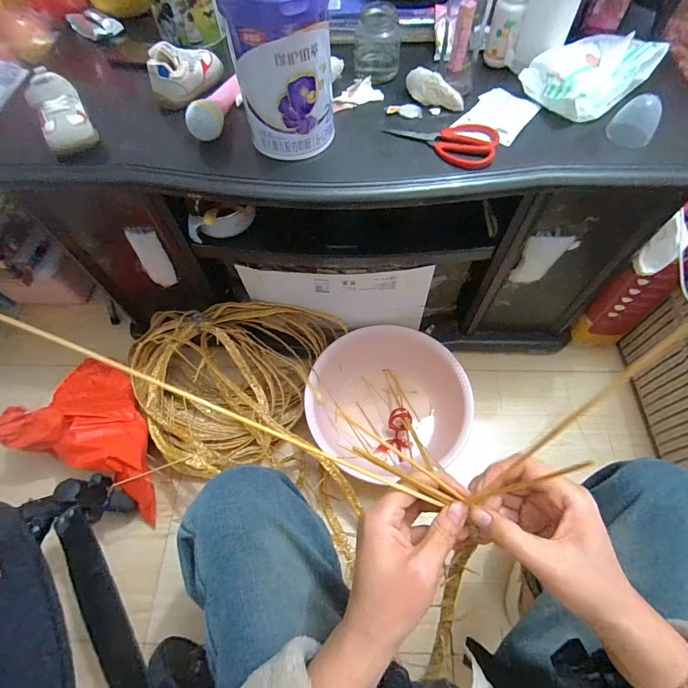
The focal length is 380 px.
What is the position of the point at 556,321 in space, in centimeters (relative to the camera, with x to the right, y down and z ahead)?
(50.6, -5.3, 89.9)

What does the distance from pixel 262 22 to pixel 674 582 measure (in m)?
0.710

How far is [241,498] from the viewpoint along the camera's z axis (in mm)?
401

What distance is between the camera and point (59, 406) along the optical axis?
762 millimetres

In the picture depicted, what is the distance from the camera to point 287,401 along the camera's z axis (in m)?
0.897

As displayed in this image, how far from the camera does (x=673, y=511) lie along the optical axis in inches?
15.05

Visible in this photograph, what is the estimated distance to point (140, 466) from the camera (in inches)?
28.96

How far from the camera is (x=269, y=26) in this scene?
41.3 centimetres

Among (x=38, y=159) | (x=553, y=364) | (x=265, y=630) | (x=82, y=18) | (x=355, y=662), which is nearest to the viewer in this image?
(x=355, y=662)

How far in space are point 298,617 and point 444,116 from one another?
68.9cm

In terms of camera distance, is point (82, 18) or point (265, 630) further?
point (82, 18)

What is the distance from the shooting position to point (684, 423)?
0.773 metres

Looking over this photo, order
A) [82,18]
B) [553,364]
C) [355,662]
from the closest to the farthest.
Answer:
[355,662] → [82,18] → [553,364]

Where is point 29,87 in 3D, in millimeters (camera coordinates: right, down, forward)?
(-438, -358, 525)

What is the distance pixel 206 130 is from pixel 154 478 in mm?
681

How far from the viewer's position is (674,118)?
576 mm

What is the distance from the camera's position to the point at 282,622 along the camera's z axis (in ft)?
1.225

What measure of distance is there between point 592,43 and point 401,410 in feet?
2.393

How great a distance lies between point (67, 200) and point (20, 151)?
95 millimetres

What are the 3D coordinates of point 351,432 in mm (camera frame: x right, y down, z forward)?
(18, 206, 884)

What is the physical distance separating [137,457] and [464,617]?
724mm

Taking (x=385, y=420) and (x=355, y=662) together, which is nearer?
(x=355, y=662)
